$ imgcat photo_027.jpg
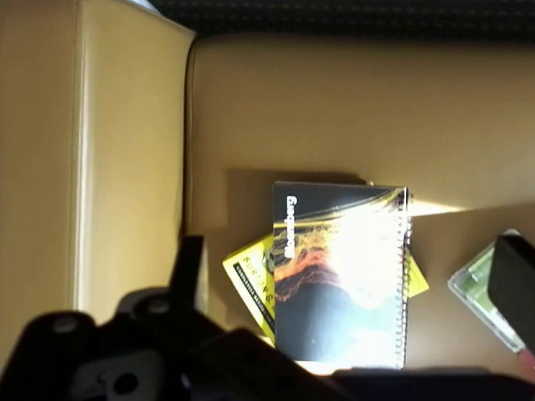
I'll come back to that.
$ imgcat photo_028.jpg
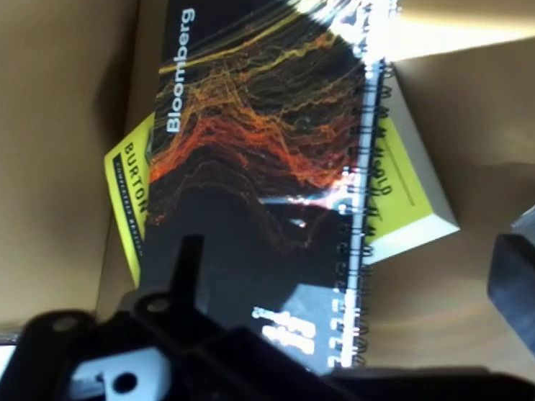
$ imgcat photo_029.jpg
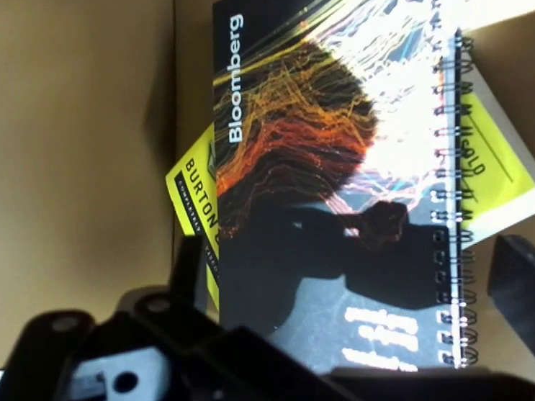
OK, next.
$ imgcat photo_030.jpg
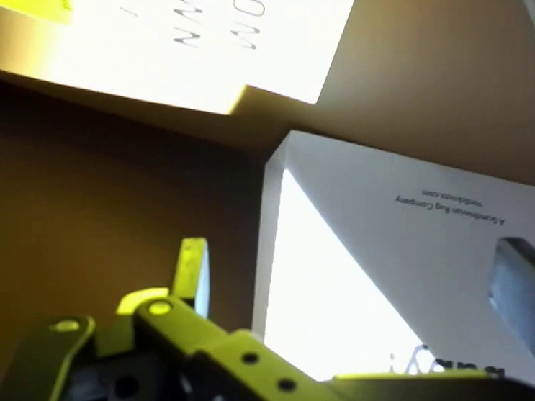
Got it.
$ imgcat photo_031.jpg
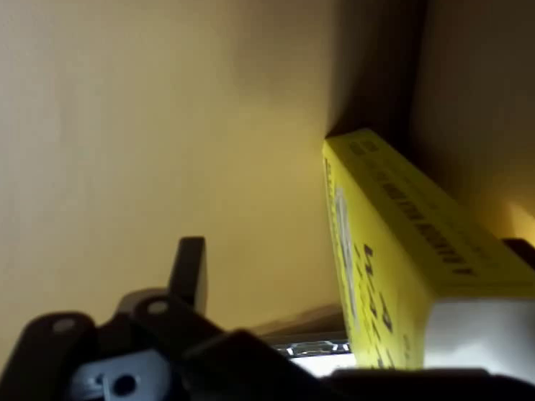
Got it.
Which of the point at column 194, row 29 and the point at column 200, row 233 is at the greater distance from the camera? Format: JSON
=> {"value": "point at column 200, row 233"}
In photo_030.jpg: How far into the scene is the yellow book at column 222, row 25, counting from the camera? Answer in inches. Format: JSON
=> {"value_in": 9.1}
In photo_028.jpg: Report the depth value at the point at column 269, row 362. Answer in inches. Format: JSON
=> {"value_in": 3.6}
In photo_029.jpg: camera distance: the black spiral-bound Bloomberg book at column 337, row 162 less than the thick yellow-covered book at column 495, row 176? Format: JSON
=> {"value": false}
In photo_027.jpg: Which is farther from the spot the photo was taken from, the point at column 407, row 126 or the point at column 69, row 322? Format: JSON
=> {"value": "point at column 407, row 126"}
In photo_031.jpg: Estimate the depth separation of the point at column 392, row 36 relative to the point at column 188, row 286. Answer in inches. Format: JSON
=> {"value_in": 6.4}
